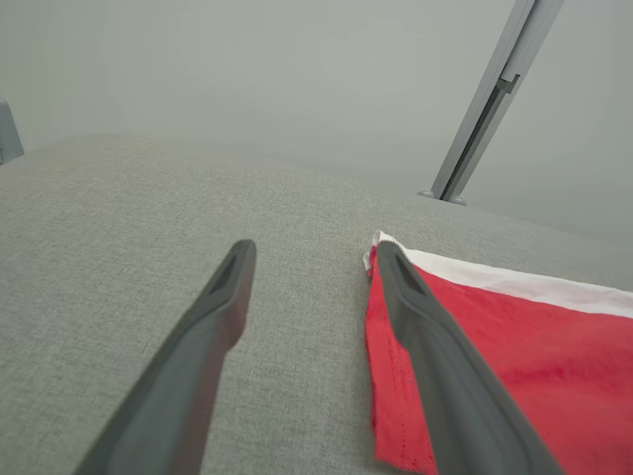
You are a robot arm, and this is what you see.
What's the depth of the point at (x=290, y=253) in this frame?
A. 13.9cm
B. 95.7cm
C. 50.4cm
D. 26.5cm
D
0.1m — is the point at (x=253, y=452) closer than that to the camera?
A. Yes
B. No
B
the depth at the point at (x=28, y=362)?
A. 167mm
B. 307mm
A
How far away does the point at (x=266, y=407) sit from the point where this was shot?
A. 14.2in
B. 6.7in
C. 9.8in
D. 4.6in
B
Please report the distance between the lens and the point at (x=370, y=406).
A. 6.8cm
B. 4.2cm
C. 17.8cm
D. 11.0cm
C
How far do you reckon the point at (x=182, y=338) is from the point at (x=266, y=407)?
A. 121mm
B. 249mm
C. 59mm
A
